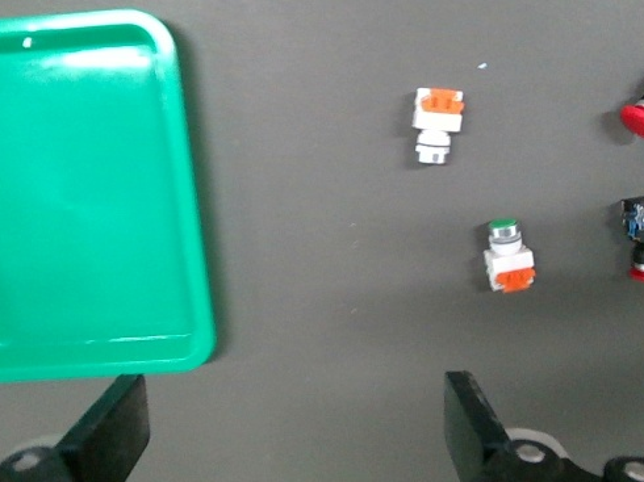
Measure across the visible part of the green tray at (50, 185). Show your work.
Physical size: about 33.2 cm
Edge pixels: (39, 16), (69, 376)
Apparent size = sqrt((69 - 39)^2 + (376 - 16)^2) = 361 px
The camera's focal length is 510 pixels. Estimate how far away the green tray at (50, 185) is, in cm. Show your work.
Depth = focal length * physical size / apparent size = 510 * 33.2 / 361 = 46.9 cm
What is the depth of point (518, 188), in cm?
47.1
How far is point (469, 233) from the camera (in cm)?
48.2
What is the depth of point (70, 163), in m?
0.473
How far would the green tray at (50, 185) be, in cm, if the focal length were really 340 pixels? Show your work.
Depth = focal length * physical size / apparent size = 340 * 33.2 / 361 = 31.3 cm
